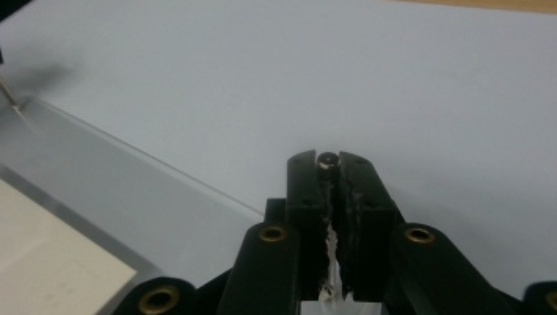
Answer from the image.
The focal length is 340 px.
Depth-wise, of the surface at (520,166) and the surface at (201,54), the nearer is the surface at (520,166).
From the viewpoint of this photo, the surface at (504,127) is 155 mm away.
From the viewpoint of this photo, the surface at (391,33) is 221 mm away.
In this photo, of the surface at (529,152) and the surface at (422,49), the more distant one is the surface at (422,49).
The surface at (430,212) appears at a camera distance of 142 mm.
